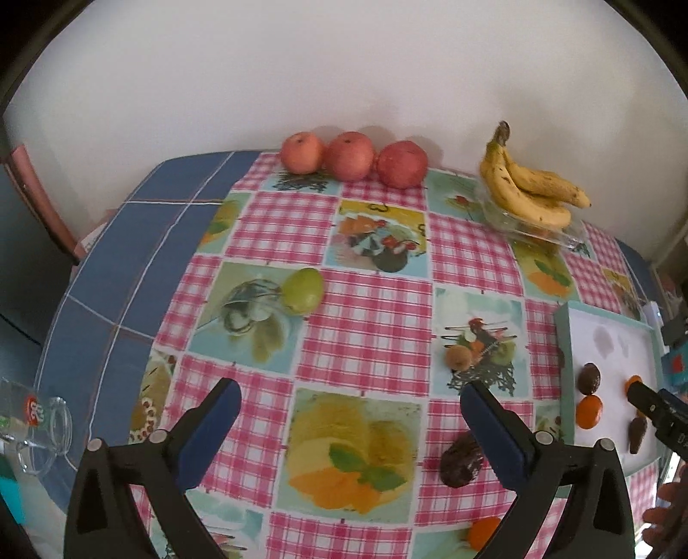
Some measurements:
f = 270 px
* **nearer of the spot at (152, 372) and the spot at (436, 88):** the spot at (152, 372)
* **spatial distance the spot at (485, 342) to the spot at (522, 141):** 358 millimeters
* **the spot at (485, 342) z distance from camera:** 250 millimeters
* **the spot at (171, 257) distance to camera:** 293 millimeters
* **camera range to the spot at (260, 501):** 170 millimeters
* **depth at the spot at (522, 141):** 315 millimeters
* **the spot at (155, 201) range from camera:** 358 millimeters
